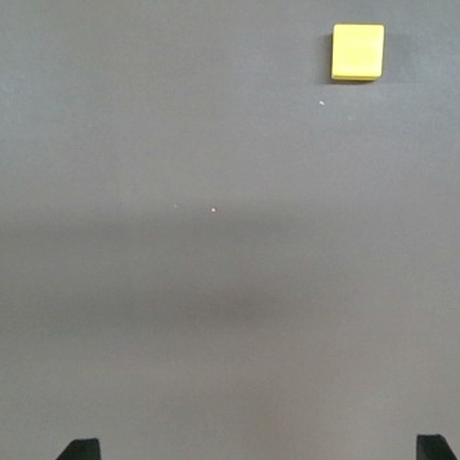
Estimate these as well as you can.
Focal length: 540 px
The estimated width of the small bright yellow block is 5 cm.
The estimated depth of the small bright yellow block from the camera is 53 cm.
